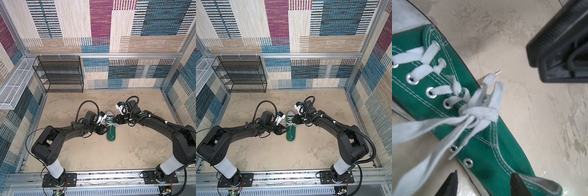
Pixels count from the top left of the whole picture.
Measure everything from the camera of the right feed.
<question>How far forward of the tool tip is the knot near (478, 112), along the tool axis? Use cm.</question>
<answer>1.8</answer>
